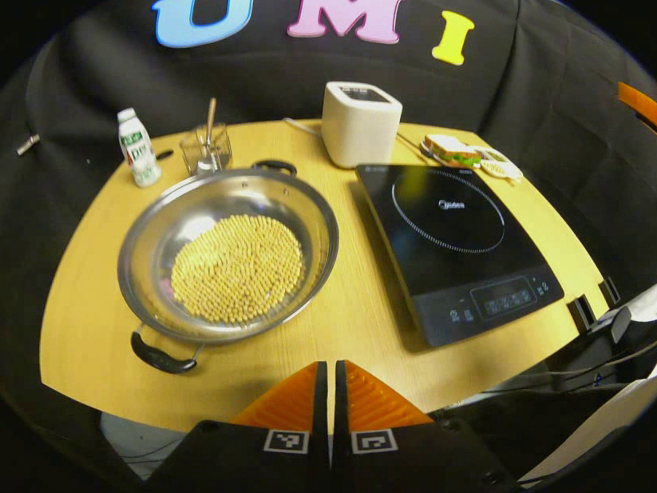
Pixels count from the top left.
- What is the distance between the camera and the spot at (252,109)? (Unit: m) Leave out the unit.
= 0.72
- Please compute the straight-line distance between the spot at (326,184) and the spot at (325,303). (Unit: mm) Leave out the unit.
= 279
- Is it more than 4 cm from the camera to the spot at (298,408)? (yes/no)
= Yes.
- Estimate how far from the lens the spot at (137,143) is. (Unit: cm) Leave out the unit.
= 37
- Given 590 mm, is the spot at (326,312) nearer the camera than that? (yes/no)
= Yes.
